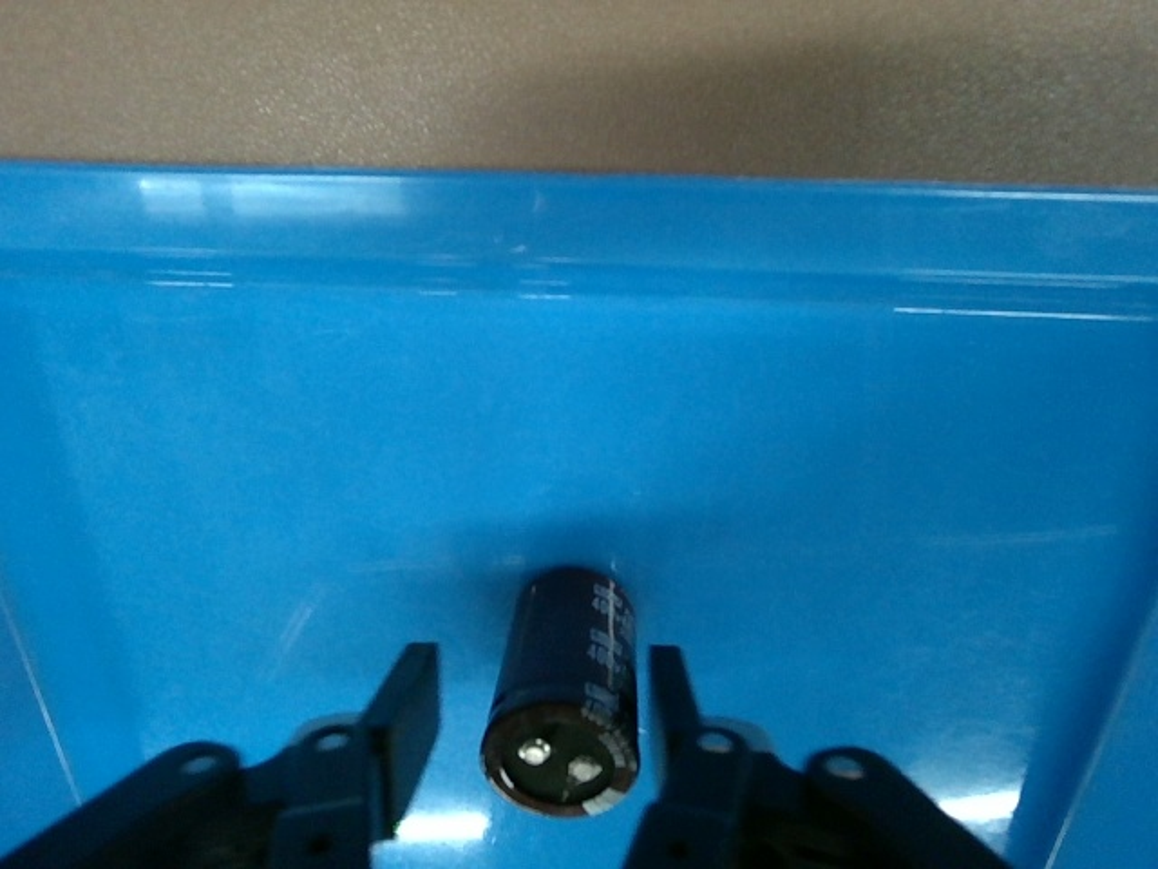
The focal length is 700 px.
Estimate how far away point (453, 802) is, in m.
0.202
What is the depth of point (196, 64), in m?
0.131
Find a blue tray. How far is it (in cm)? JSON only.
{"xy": [219, 455], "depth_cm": 16.2}
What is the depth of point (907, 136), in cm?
13.0
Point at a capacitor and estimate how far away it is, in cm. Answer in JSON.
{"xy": [565, 688], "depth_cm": 13.0}
